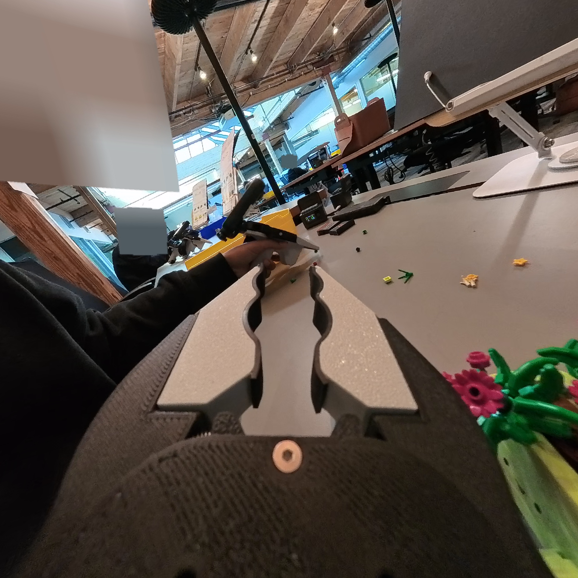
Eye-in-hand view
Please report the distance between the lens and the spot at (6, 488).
Approx. 18.5 centimeters

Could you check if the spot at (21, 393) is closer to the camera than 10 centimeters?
No

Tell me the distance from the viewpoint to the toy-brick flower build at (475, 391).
Approx. 8.6 centimeters

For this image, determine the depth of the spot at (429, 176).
Approx. 62.9 centimeters

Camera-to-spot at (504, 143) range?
Approx. 281.4 centimeters

